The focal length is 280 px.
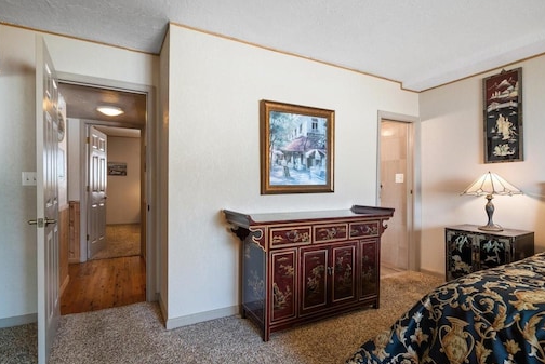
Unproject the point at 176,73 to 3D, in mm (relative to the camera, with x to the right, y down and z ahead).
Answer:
(-780, -871, 2242)

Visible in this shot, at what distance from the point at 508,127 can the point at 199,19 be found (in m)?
3.23

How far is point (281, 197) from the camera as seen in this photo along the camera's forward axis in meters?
2.75

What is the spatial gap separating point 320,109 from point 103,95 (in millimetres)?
2459

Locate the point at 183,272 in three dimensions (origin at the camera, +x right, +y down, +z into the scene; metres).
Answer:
(-0.74, 0.75, 2.27)

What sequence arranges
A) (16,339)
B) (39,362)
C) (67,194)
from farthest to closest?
(67,194)
(16,339)
(39,362)

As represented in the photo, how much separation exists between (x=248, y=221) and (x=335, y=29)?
1.77 meters

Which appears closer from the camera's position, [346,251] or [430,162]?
[346,251]

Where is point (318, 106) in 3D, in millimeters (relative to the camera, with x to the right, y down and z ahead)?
(462, -782, 3007)

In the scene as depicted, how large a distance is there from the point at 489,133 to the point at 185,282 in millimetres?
3493

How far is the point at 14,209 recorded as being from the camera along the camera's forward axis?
2.15 metres

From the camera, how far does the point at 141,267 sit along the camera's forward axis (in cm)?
382

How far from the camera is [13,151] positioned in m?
2.15

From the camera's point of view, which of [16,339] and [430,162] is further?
[430,162]

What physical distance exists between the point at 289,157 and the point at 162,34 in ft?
5.13

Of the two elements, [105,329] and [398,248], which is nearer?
[105,329]

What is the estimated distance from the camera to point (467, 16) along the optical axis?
237cm

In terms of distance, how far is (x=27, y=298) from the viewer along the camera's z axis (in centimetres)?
219

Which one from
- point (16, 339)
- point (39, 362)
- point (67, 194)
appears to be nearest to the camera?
point (39, 362)

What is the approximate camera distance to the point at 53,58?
2272 mm

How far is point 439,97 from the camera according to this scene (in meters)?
3.75

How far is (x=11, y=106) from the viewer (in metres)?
2.15

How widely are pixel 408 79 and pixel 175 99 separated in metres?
2.88
